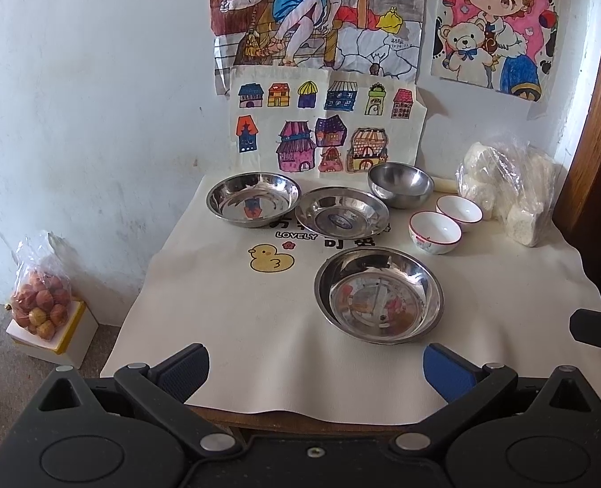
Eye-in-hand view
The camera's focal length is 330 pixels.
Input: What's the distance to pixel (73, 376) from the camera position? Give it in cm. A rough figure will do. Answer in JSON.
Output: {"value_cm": 8}
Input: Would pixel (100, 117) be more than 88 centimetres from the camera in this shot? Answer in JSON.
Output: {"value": false}
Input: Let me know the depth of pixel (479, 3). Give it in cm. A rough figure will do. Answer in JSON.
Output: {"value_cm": 42}
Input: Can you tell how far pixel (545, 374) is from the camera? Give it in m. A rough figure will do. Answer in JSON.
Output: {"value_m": 0.32}
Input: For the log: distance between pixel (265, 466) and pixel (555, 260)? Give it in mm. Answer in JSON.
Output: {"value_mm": 646}
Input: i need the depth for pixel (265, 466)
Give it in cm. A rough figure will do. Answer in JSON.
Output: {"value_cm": 5}
